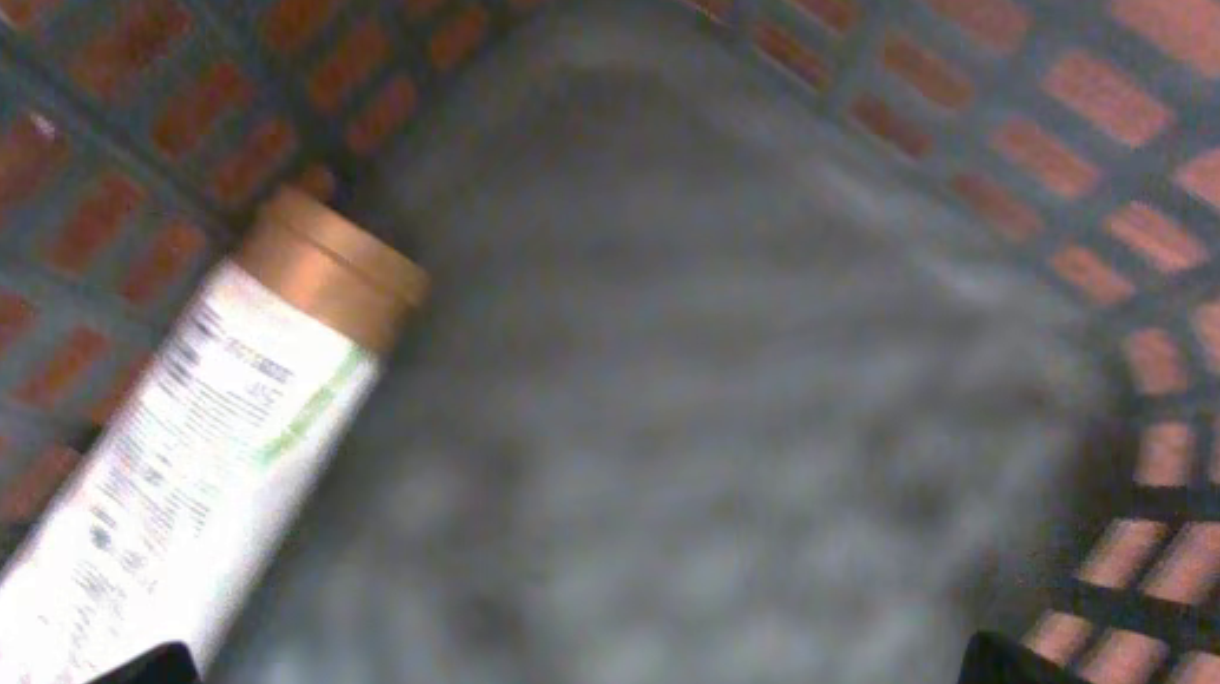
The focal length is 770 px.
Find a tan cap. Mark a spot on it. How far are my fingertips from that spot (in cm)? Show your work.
Where the fingertips would meet: at (577, 681), depth ≈ 9.5 cm
Tan cap: at (312, 255), depth ≈ 21.1 cm
Forward = object depth - fingertip depth = 21.1 - 9.5 = 11.6 cm
Right of the fingertips ≈ -7.4 cm
Down from the fingertips ≈ -7.6 cm
Distance = sqrt(forward^2 + right^2 + down^2) = sqrt(11.6^2 + (-7.4)^2 + (-7.6)^2) = 15.7 cm
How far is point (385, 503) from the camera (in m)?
0.232
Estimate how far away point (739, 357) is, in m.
0.233
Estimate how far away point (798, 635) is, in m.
0.219
